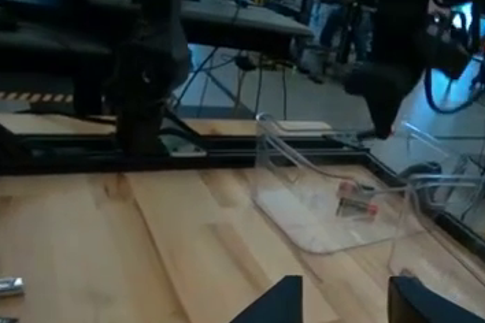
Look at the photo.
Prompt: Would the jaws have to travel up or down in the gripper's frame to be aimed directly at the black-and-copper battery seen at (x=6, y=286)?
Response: Down.

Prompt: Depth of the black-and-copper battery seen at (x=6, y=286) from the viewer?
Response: 352 mm.

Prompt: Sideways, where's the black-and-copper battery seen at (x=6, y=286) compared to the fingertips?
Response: Left 246 mm.

